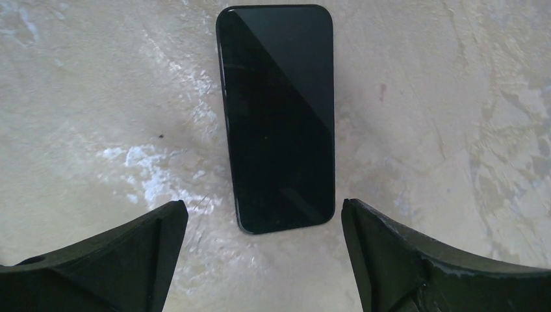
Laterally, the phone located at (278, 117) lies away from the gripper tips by 0.7 cm right.
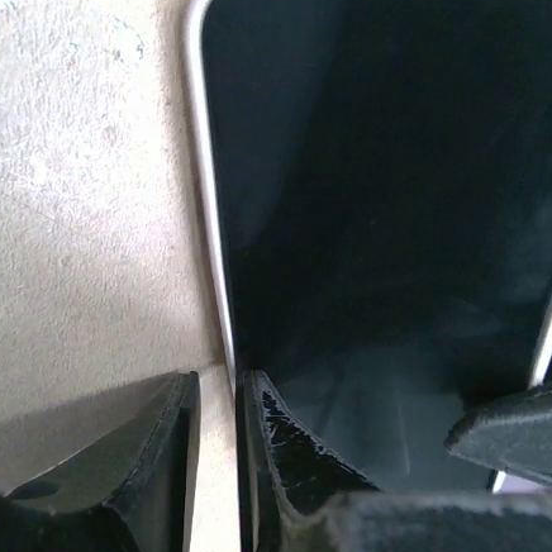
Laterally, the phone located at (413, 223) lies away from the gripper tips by 4.7 cm right.
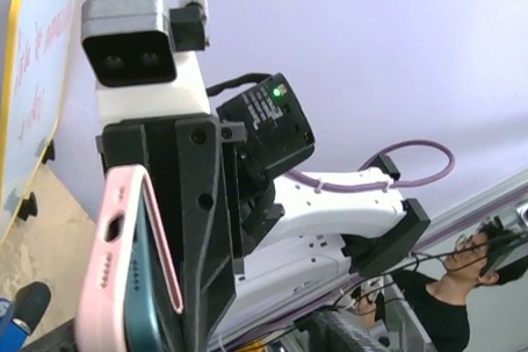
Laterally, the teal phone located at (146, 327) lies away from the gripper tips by 1.3 cm left.
